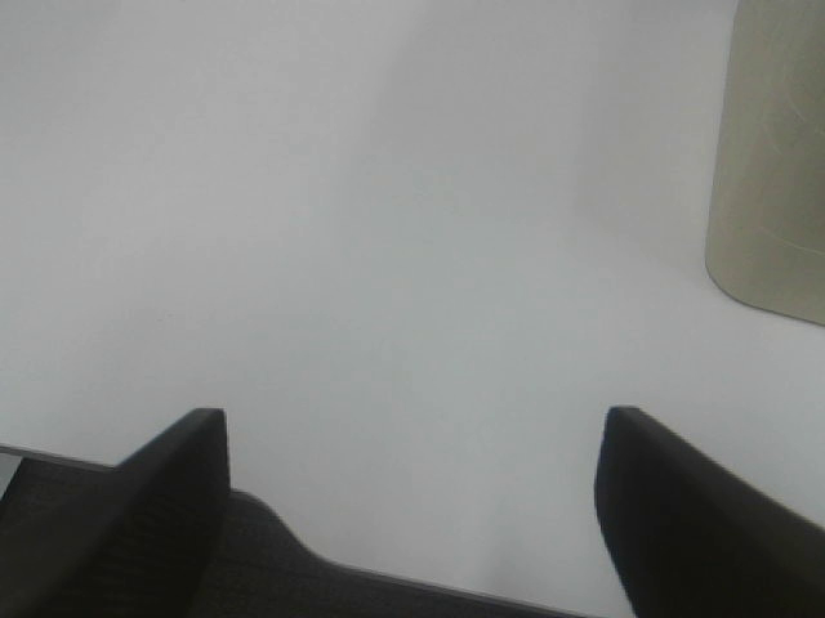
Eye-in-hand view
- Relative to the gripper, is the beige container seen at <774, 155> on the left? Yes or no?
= no
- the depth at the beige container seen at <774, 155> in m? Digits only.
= 0.316
